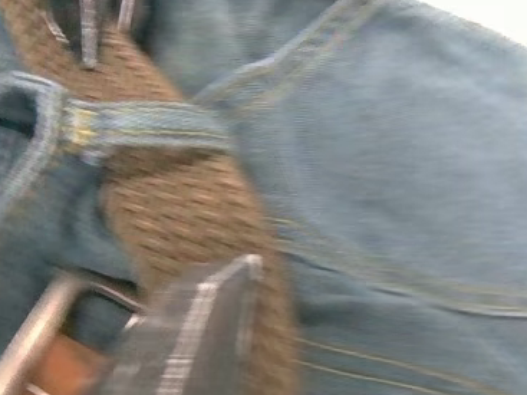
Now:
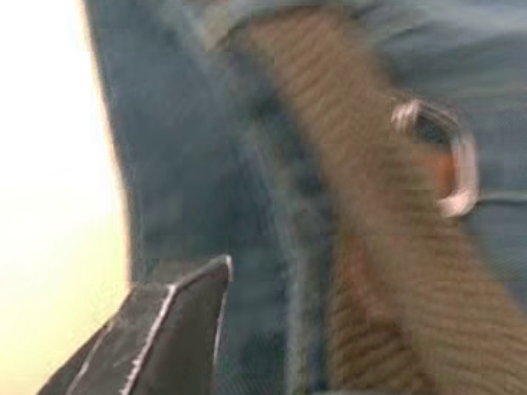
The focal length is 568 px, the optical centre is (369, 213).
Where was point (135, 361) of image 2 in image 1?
on the gripper
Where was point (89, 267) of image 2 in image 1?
out of view
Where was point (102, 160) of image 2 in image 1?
out of view
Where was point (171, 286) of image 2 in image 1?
on the gripper
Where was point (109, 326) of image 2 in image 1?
on the gripper
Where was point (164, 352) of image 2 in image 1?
on the gripper
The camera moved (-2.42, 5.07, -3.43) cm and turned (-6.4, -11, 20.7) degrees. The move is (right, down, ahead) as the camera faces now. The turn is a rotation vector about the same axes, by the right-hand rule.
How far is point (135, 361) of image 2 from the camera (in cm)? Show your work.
In image 1: it moves with the camera, so can't triangulate
Depth by eye: about 6.6 cm
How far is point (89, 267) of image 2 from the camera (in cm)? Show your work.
In image 1: out of view, so can't triangulate
Depth by eye: about 16.0 cm
